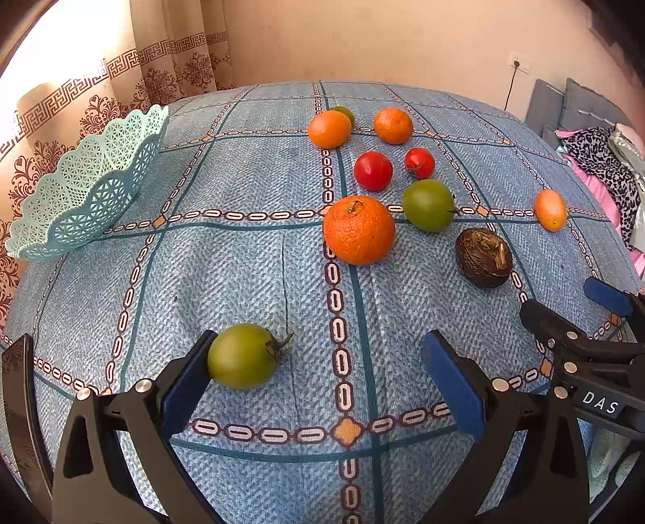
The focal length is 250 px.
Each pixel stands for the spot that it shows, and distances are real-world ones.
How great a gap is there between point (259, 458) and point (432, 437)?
0.249 ft

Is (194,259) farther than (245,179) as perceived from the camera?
No

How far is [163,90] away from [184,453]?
759 mm

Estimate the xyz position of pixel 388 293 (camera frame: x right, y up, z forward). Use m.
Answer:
(0.036, -0.015, 0.127)

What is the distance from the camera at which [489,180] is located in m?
0.192

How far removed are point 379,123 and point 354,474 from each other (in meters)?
0.261

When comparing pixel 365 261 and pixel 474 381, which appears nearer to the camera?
pixel 474 381

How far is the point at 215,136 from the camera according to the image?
0.230 meters

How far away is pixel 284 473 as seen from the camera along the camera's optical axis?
0.076 meters

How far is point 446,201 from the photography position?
0.133 metres

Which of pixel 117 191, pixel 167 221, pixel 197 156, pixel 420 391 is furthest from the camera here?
pixel 197 156

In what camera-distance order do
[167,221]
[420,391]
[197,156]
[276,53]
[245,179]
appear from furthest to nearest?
1. [276,53]
2. [197,156]
3. [245,179]
4. [167,221]
5. [420,391]

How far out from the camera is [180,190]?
179 mm

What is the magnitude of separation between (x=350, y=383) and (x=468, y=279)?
0.093 m

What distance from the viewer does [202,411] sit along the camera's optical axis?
0.090m

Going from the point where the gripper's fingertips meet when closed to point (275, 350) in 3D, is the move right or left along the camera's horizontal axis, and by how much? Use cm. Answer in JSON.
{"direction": "left", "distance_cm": 1.8}

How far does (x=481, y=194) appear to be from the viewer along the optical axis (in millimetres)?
178

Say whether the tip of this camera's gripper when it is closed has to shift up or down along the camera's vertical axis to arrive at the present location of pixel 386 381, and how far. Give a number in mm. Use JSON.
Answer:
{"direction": "down", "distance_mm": 18}

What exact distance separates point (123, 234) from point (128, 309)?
0.075 meters

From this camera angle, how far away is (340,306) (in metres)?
0.122

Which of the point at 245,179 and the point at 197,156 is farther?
the point at 197,156

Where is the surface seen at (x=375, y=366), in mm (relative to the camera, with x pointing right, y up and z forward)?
(25, -46, 104)

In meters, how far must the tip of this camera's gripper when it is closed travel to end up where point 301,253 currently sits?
0.044

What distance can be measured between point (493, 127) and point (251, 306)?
397 mm

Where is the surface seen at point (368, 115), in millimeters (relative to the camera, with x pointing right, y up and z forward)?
(59, 180, 257)

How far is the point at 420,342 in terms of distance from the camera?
0.366 ft

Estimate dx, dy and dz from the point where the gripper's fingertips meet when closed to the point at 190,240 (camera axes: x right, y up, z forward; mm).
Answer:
(-82, 50, 12)
